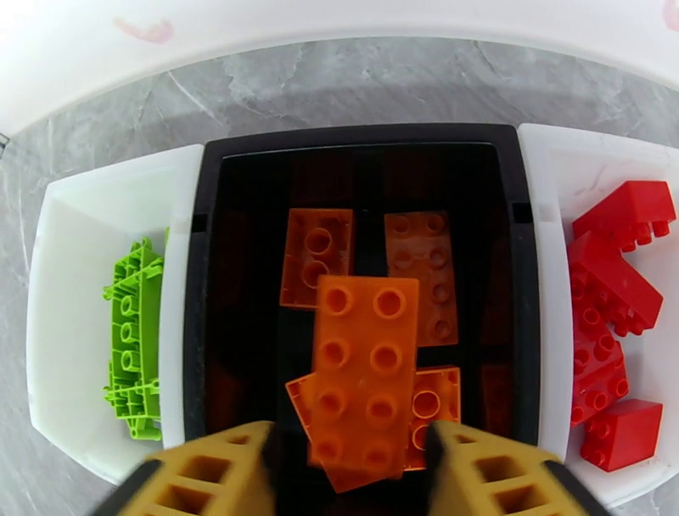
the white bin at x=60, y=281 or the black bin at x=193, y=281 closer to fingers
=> the black bin
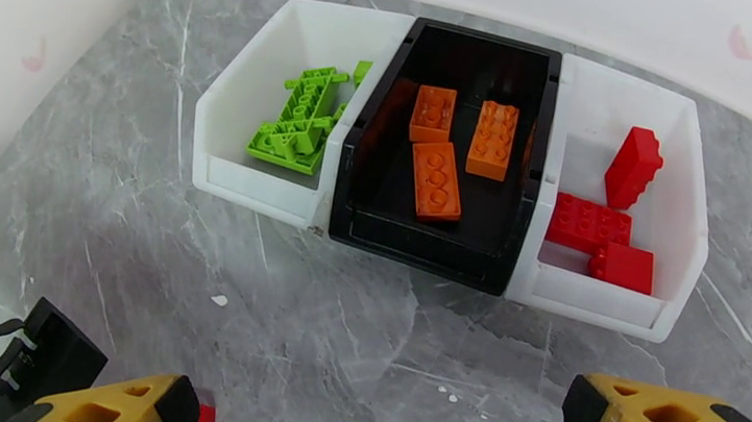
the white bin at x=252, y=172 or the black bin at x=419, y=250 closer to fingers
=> the black bin
